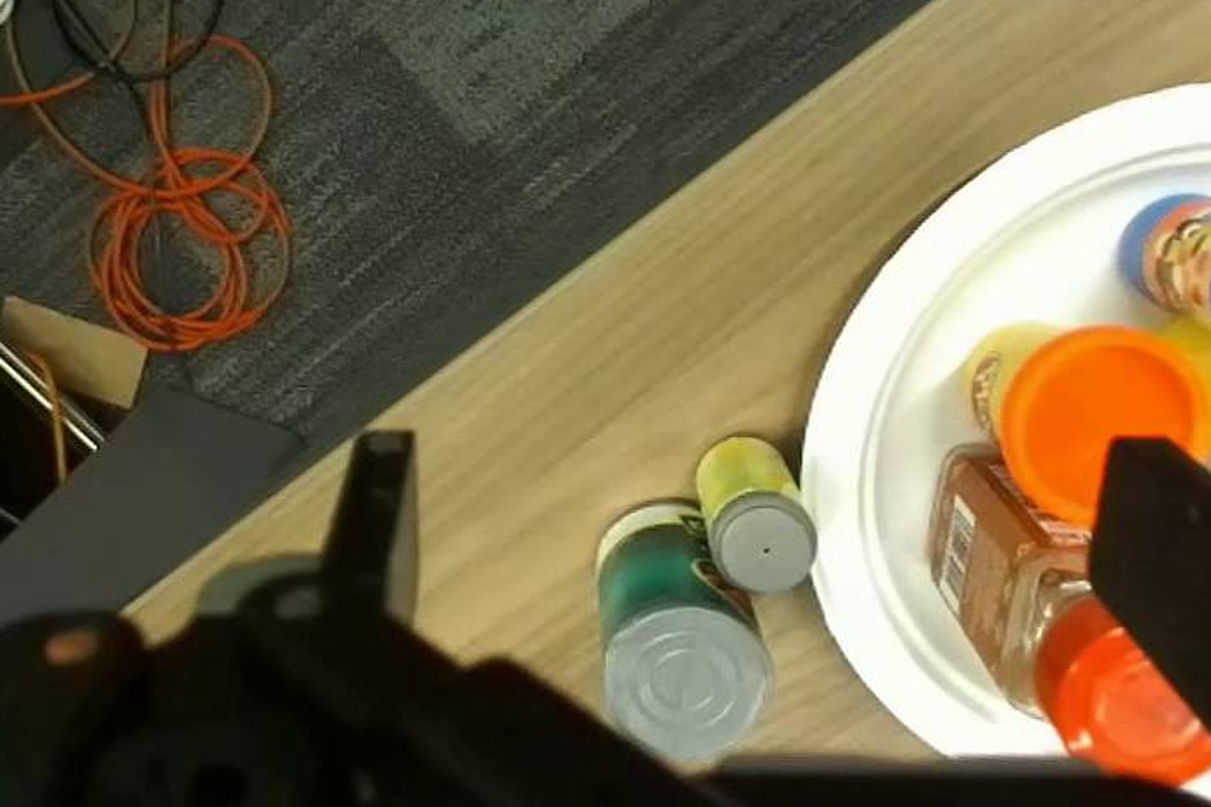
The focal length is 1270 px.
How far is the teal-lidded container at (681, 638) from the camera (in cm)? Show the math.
Actual size ≈ 3.9 cm
Edge pixels: (603, 636), (756, 627)
Size in the image = √((756 − 603)² + (636 − 627)²) = 153 px
Depth = focal length × actual size / size in the image = 1270 × 3.9 / 153 = 32.4 cm
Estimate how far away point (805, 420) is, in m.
0.379
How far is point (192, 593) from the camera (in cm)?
40.1
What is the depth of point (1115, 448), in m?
0.156
